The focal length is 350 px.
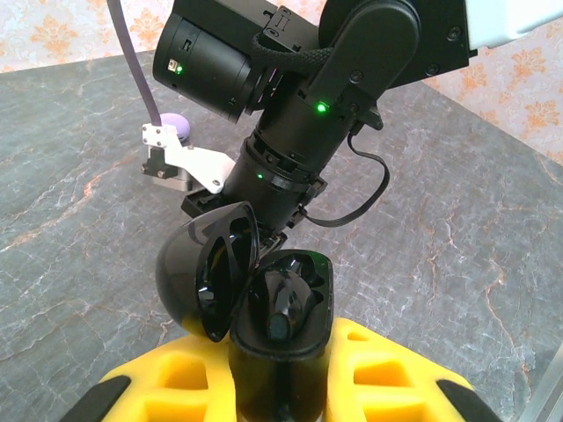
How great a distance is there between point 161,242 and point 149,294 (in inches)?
2.28

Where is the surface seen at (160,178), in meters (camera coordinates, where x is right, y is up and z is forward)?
(-0.091, 0.026, 0.270)

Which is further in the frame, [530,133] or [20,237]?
[530,133]

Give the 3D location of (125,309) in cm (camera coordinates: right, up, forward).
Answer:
(-13.1, -8.5, 29.7)

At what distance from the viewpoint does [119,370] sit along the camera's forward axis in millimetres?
65

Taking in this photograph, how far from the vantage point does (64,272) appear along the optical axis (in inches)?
12.16

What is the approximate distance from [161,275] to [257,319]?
2.1cm

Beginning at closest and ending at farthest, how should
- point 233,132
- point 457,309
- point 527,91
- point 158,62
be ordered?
point 158,62 < point 457,309 < point 233,132 < point 527,91

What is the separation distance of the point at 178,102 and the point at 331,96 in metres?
0.383

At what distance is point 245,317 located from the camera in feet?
0.233

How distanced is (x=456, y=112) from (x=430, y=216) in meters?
0.310

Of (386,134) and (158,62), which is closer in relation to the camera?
(158,62)

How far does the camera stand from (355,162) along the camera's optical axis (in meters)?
0.489

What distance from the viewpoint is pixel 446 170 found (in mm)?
514

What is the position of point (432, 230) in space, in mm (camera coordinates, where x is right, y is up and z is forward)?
(191, -23, 424)

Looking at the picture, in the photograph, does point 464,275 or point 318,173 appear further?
point 464,275

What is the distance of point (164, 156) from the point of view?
0.266m

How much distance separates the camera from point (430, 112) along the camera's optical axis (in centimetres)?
62.6

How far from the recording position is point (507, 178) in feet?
1.729

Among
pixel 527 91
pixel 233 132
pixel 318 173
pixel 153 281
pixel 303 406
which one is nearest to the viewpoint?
pixel 303 406

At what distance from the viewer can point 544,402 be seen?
30.5 cm

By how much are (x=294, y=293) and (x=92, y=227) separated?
0.333 metres

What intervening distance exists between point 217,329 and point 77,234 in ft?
1.063
